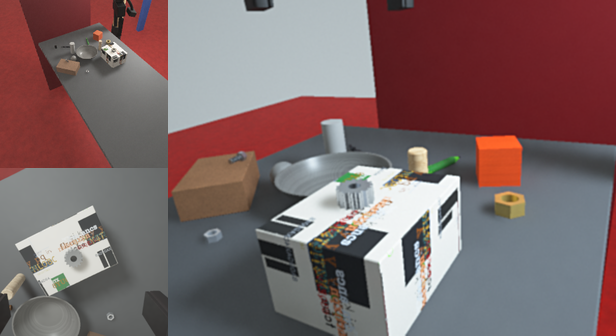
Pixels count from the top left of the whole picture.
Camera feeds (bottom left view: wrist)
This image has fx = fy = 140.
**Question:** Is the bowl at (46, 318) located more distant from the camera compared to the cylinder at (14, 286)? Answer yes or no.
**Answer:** yes

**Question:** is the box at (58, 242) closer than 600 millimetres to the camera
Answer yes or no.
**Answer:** yes

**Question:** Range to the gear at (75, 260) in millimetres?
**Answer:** The gear at (75, 260) sits about 237 millimetres away.

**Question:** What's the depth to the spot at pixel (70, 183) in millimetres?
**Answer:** About 291 millimetres from the camera.

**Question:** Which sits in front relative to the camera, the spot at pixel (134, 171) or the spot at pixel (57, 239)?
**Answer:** the spot at pixel (57, 239)

